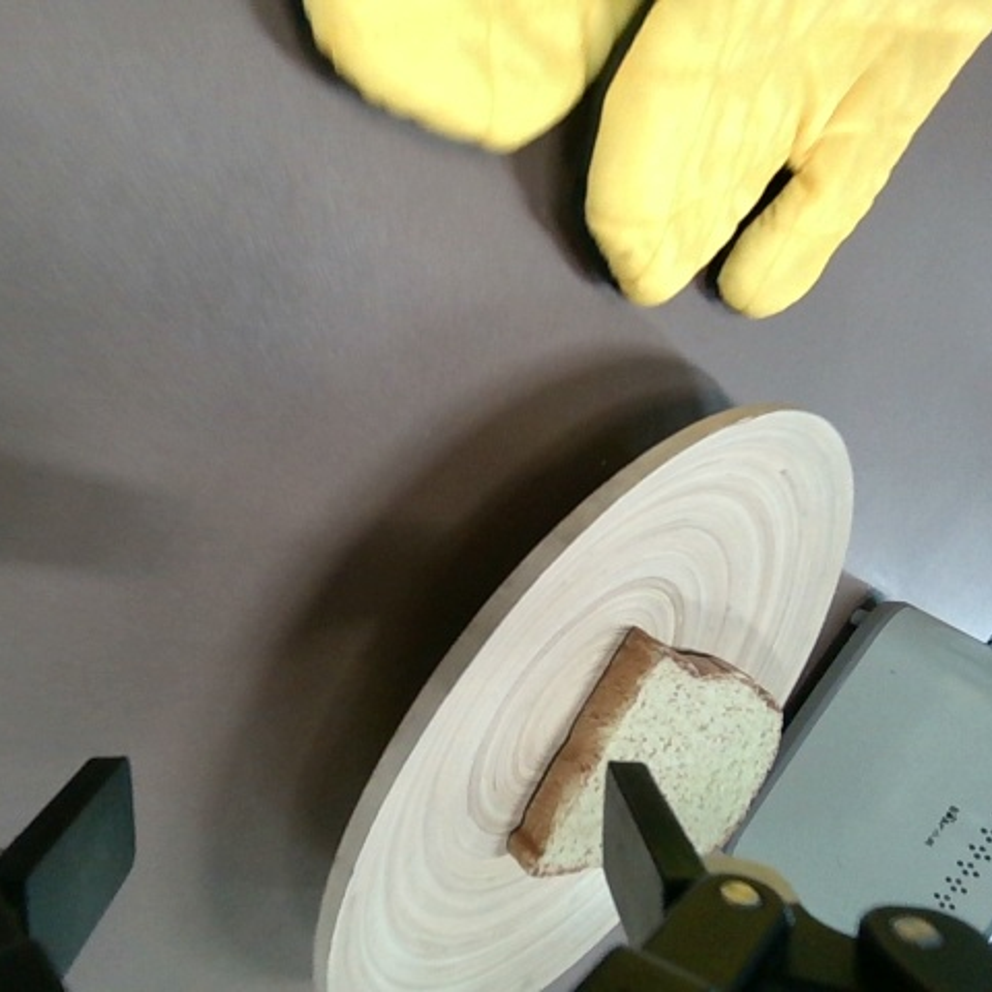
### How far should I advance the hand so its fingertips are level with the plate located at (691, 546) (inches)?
6.4in

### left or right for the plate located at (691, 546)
right

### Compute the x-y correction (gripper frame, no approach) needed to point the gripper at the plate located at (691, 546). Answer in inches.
right: 4.7in; up: 1.2in

